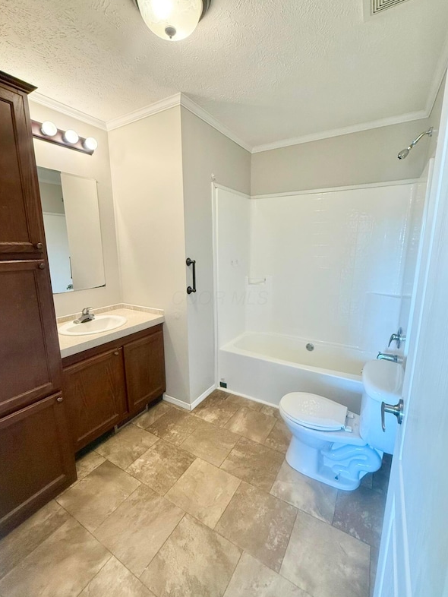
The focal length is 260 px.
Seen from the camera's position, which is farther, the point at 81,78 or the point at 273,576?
the point at 81,78

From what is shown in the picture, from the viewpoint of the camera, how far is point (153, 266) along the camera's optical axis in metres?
2.30

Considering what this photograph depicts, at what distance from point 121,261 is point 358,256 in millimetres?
2276

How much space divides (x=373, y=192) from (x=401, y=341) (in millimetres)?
1454

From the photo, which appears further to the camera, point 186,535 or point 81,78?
point 81,78

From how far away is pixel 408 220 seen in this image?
2.29 meters

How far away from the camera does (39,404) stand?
1.40 metres

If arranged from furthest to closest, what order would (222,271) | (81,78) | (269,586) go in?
(222,271) → (81,78) → (269,586)

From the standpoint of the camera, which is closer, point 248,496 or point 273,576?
point 273,576

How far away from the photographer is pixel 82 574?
1185 millimetres

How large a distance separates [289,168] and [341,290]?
137 cm

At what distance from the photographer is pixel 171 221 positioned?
6.89 ft

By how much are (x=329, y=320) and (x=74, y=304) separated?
246 centimetres

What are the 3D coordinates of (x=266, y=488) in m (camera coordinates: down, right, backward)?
(1.17, 0.26, -1.63)

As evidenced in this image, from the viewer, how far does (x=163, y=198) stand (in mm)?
2099

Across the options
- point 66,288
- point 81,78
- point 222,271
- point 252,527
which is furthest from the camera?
point 222,271

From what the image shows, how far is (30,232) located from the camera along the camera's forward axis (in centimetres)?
130

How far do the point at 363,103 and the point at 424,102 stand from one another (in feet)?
1.47

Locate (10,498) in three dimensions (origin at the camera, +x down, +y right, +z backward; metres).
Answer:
(1.03, -1.10, -1.33)

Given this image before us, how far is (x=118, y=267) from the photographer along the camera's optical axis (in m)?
2.51

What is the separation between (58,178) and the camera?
204 cm

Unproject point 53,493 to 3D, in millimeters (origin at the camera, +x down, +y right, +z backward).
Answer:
(1143, -1003, -1523)

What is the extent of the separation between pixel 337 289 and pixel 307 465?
1642 millimetres
